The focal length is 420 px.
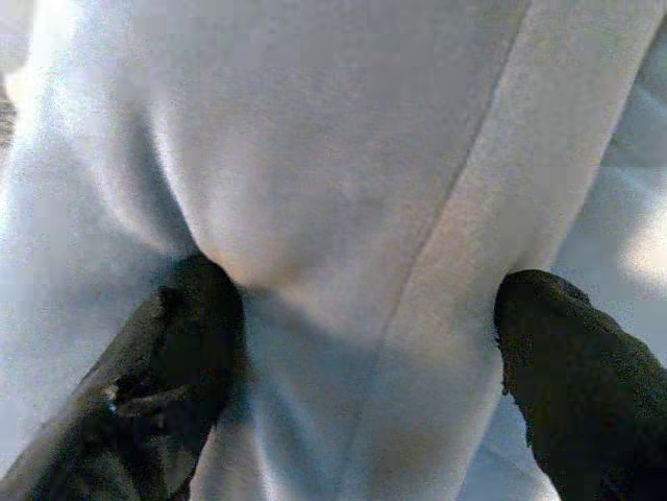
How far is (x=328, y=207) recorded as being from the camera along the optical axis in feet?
0.24

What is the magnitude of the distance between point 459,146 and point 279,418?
0.215ft

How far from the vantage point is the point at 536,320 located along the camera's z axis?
0.08m

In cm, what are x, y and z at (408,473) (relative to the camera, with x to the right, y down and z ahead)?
(1.6, 5.0, 9.3)

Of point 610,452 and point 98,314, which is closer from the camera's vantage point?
point 610,452

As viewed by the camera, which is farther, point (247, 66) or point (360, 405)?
point (360, 405)

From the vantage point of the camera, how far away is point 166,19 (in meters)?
0.06

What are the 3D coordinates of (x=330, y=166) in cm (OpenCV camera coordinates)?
(-0.1, -1.4, 7.2)

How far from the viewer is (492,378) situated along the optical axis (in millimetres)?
94

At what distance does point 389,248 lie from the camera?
77 millimetres

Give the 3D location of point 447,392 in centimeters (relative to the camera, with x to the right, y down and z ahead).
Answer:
(2.4, 3.1, 9.1)

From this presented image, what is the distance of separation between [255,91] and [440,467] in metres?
0.09

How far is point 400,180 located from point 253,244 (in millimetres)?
29

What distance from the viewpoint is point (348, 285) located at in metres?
0.08

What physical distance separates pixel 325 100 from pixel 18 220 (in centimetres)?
6.6

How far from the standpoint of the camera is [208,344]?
73mm

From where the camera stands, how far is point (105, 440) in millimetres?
54

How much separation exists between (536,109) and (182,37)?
60 mm

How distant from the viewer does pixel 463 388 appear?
0.301ft

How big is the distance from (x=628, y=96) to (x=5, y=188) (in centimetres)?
12.6
